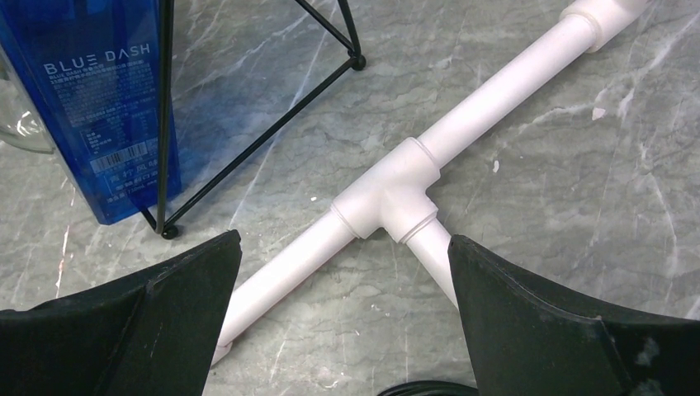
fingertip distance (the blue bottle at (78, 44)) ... 13.6 cm
